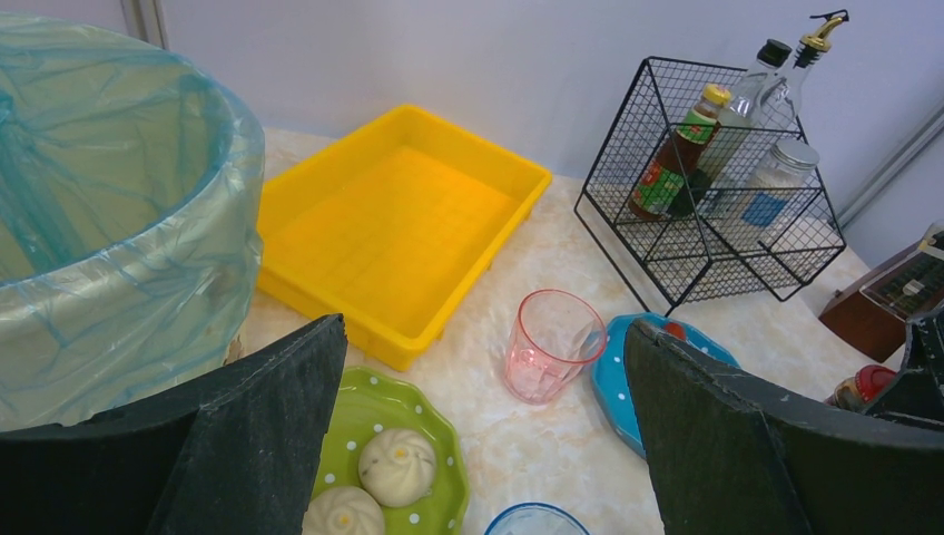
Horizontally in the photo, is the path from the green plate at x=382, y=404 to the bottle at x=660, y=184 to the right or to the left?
right
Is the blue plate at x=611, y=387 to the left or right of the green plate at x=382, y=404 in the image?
right
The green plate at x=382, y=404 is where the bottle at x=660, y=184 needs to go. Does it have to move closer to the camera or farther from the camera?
closer
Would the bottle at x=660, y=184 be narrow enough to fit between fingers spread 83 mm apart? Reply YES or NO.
YES
